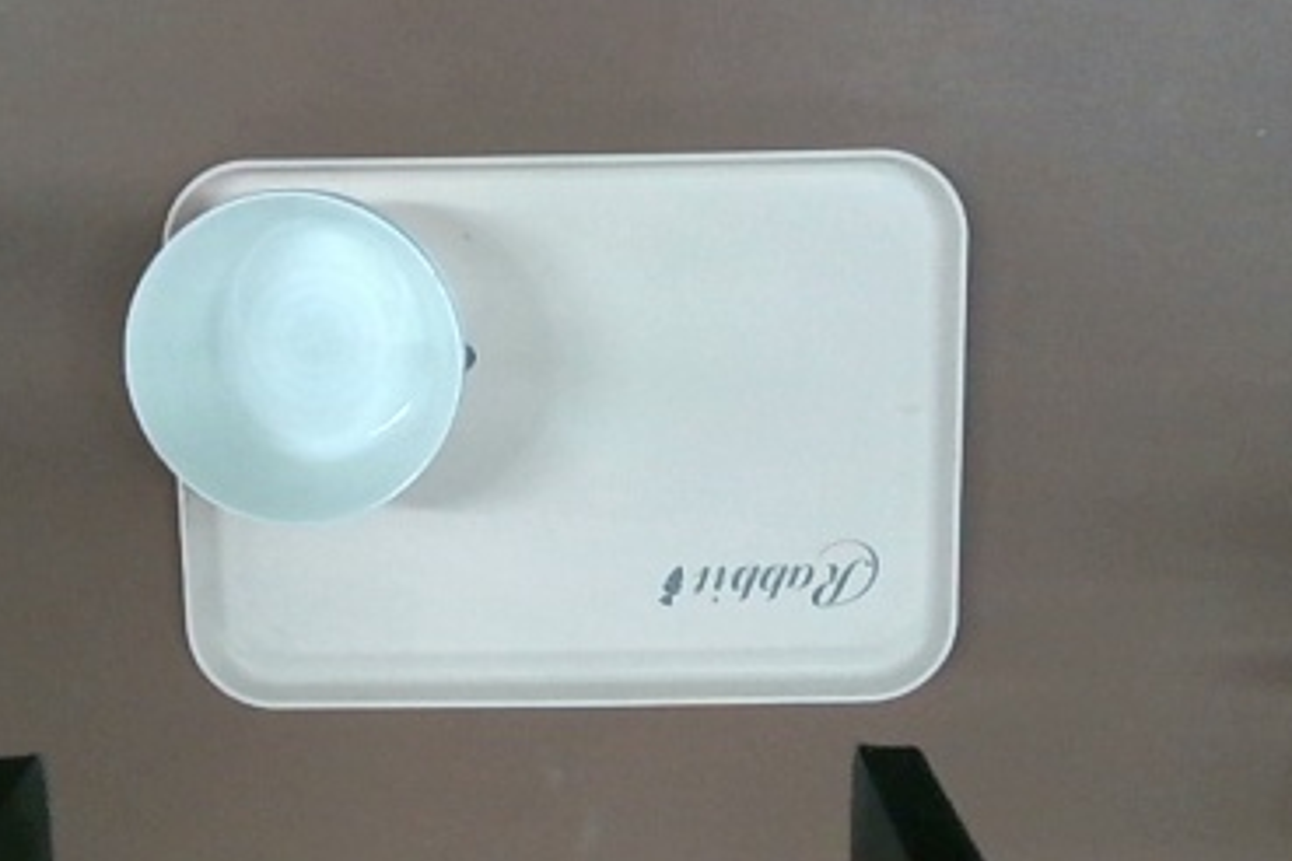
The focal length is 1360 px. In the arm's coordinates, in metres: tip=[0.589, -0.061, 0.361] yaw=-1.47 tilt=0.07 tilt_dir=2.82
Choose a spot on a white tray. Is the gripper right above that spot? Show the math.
White tray: at (691, 491)
Where the gripper would land: (546, 276)
Gap right in the picture ≈ 0.057 m
Gap up in the picture ≈ -0.087 m
Picture right, in the arm's axes = (cos(yaw), sin(yaw)) = (cos(-1.47), sin(-1.47)) = (0.101, -0.995)
Picture up, in the arm's axes = (-sin(yaw), cos(yaw)) = (0.995, 0.101)
Move = gap right × picture right + gap up × picture up = 0.057 × (0.101, -0.995) + (-0.087) × (0.995, 0.101) = (-0.081, -0.066) m
Goal = tip + move = (0.589, -0.061) + (-0.081, -0.066) = (0.508, -0.127) m
Distance to move = √((-0.081)² + (-0.066)²) = 0.104 m
Lined up (within 0.02 m)? 0.104 ≥ 0.02, so no
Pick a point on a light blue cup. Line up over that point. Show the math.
Light blue cup: at (295, 334)
Where the gripper would land: (546, 276)
Gap right in the picture ≈ -0.095 m
Gap up in the picture ≈ -0.018 m
Picture right, in the arm's axes = (cos(yaw), sin(yaw)) = (cos(-1.47), sin(-1.47)) = (0.101, -0.995)
Picture up, in the arm's axes = (-sin(yaw), cos(yaw)) = (0.995, 0.101)
Move = gap right × picture right + gap up × picture up = -0.095 × (0.101, -0.995) + (-0.018) × (0.995, 0.101) = (-0.028, 0.093) m
Goal = tip + move = (0.589, -0.061) + (-0.028, 0.093) = (0.561, 0.032) m
Distance to move = √((-0.028)² + 0.093²) = 0.097 m
Lined up before moving (within 0.02 m)? 0.097 ≥ 0.02, so no
